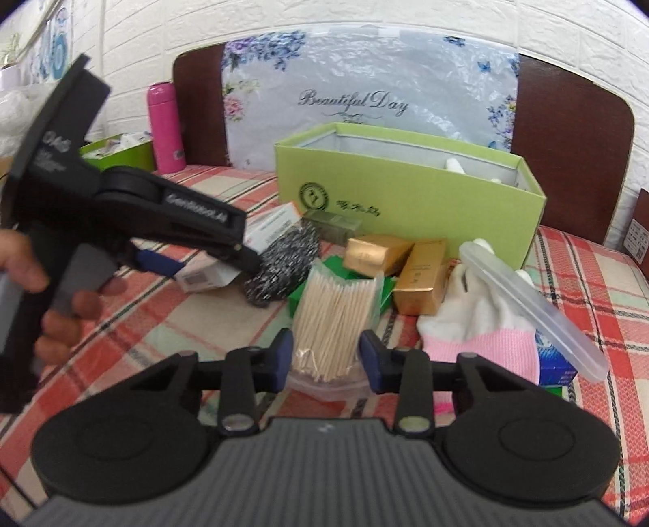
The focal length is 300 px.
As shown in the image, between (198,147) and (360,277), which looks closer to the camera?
(360,277)

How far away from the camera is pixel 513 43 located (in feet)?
0.90

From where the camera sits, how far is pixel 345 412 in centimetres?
15.4

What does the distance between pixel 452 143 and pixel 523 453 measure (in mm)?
393

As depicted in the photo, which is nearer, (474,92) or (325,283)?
(325,283)

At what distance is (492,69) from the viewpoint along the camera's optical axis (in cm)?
29.6

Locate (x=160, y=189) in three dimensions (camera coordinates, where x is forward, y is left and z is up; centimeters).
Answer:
(12.5, 7.9, 3.5)

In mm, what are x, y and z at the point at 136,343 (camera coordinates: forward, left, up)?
(187, 141, -60)

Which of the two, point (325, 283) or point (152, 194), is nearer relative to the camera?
point (152, 194)

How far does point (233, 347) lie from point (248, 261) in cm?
5.9

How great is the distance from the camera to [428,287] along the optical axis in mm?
206

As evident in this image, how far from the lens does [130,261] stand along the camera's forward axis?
0.20 meters

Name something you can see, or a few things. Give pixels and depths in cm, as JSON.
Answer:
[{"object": "cotton swab pack", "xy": [335, 320], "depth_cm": 14.8}]

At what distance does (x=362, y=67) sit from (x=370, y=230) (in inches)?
10.04

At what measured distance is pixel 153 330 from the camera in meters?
0.20

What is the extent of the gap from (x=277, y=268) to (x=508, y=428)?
7.41 inches

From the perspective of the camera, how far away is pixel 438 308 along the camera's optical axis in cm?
20.9

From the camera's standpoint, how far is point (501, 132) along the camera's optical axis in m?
0.34
